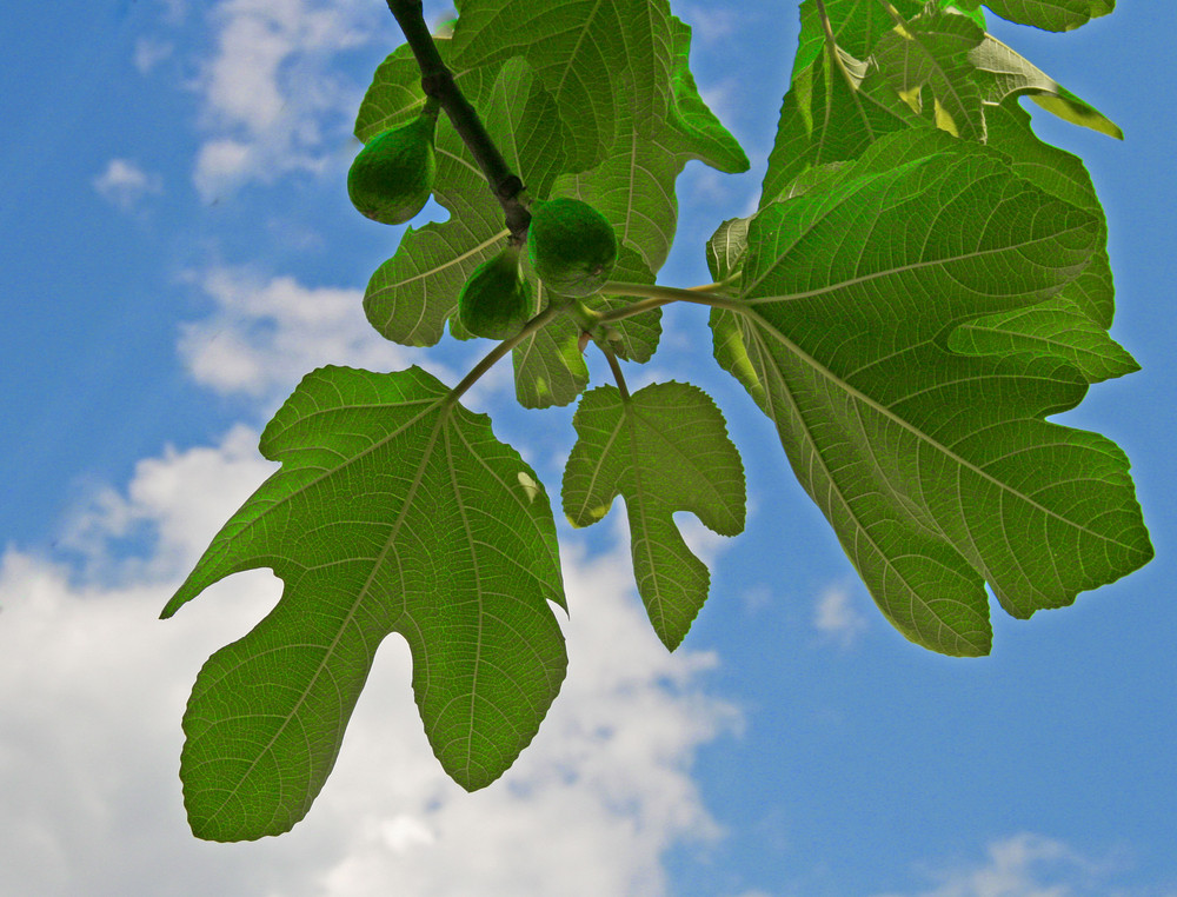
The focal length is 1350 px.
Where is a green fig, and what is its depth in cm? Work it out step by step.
Position in the image: (396, 172)
Endpoints: (367, 217), (434, 108)
Apparent size = √((434 - 367)² + (217 - 108)²) = 128 px
True size ≈ 4.3 cm
Distance = focal length · true size / apparent size = 1350 · 4.3 / 128 = 45.4 cm
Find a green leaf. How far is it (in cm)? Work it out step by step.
Position in the image: (925, 403)
Endpoints: (848, 166), (1017, 615)
Apparent size = √((1017 - 848)² + (615 - 166)²) = 480 px
True size ≈ 17.7 cm
Distance = focal length · true size / apparent size = 1350 · 17.7 / 480 = 49.8 cm
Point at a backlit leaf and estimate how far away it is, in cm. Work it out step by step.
Position in the image: (365, 579)
Endpoints: (245, 837), (471, 413)
Apparent size = √((471 - 245)² + (837 - 413)²) = 480 px
True size ≈ 20.1 cm
Distance = focal length · true size / apparent size = 1350 · 20.1 / 480 = 56.5 cm
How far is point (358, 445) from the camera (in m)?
0.565
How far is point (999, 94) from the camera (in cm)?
58.7
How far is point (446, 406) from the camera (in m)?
0.572
